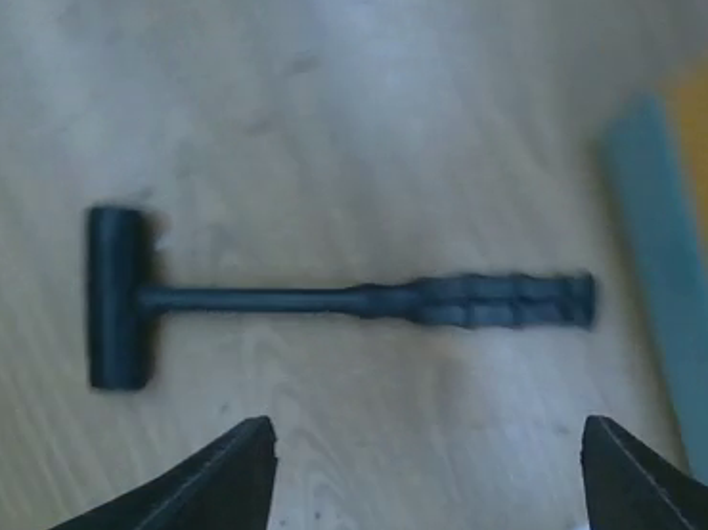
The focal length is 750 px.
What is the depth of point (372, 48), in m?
0.30
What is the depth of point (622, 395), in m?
0.32
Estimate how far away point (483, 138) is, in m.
0.31
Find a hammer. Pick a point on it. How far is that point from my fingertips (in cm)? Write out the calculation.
Where the fingertips would meet: at (426, 436), depth ≈ 14.9 cm
Hammer: at (127, 303), depth ≈ 28.4 cm
Forward = object depth - fingertip depth = 28.4 - 14.9 = 13.5 cm
Right of the fingertips ≈ -11.9 cm
Down from the fingertips ≈ -3.2 cm
Distance = √(forward² + right² + down²) = √(13.5² + (-11.9)² + (-3.2)²) = 18.3 cm
